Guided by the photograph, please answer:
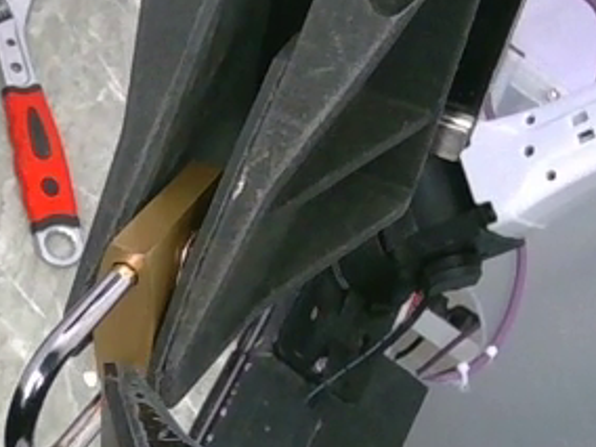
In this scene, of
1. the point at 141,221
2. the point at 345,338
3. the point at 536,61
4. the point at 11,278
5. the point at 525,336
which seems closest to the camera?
the point at 141,221

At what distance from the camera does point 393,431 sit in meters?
0.651

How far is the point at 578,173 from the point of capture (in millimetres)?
533

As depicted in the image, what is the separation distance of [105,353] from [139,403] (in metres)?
0.047

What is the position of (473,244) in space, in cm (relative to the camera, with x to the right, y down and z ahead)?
(9.8, 1.3, 57.3)

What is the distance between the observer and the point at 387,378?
2.183ft

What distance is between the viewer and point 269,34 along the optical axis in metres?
0.194

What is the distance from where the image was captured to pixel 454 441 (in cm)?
67.4

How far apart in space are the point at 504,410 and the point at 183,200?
0.584m

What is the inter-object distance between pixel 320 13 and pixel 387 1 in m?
0.011

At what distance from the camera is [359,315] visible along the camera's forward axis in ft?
2.150

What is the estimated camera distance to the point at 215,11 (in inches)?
6.47

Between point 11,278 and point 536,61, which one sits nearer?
point 11,278

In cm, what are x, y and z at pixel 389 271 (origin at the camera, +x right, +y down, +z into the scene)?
(5.7, 3.3, 63.4)

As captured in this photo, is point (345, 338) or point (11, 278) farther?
point (345, 338)

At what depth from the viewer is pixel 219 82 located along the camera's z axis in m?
0.178

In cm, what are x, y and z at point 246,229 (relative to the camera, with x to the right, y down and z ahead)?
(-0.9, 0.1, 16.1)

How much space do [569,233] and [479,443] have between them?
0.706ft

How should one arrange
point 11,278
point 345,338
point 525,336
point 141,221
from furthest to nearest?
1. point 525,336
2. point 345,338
3. point 11,278
4. point 141,221

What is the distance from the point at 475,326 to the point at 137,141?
0.577 metres

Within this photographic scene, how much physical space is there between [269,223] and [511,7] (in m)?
0.071

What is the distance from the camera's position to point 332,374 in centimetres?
63.3

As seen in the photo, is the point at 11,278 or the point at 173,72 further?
the point at 11,278
